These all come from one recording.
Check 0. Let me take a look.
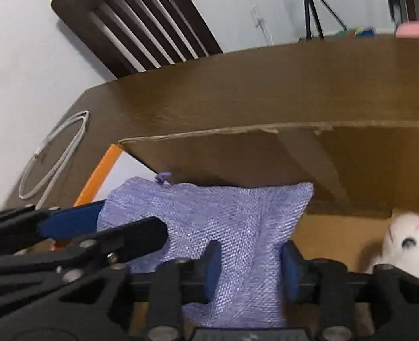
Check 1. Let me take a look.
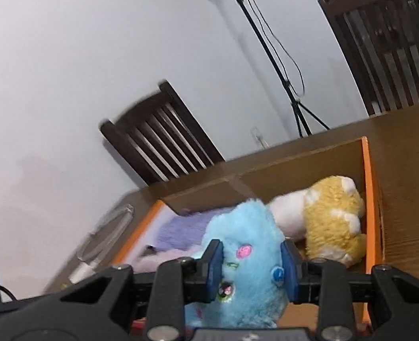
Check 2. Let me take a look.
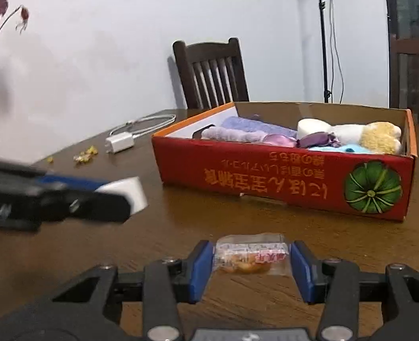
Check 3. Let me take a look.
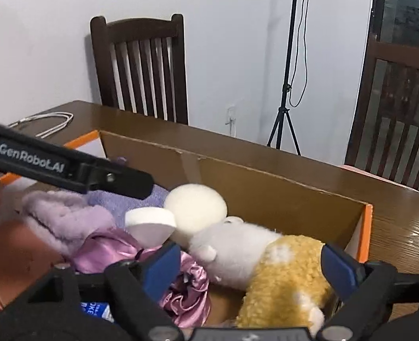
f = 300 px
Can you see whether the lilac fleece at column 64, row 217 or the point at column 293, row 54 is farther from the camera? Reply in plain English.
The point at column 293, row 54 is the more distant one.
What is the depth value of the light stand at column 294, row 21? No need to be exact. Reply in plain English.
Looks like 1.37 m.
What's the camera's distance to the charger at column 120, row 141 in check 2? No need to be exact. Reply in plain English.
Somewhere near 0.61 m.
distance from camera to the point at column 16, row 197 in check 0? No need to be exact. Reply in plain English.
I'd say 0.49 m.
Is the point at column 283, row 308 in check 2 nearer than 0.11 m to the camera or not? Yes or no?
no
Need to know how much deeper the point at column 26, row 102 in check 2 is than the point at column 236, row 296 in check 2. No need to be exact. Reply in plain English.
0.44 m, approximately.
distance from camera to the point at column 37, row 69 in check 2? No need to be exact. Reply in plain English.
I'd estimate 0.65 m.
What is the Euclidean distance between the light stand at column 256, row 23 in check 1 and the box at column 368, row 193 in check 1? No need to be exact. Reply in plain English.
Just about 1.64 m.
